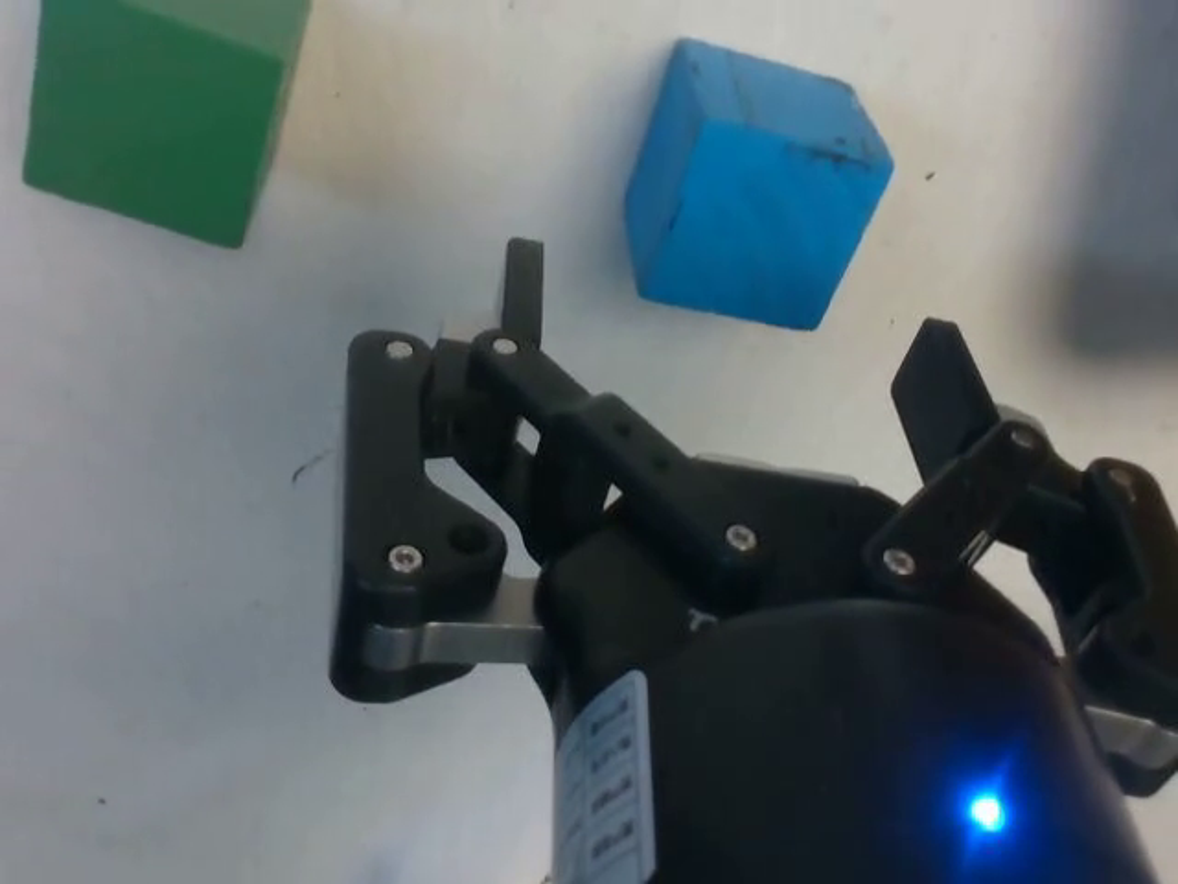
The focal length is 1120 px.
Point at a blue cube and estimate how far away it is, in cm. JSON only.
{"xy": [753, 183], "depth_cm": 26.5}
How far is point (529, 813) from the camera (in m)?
0.514
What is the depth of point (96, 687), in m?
0.443
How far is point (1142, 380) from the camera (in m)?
0.373
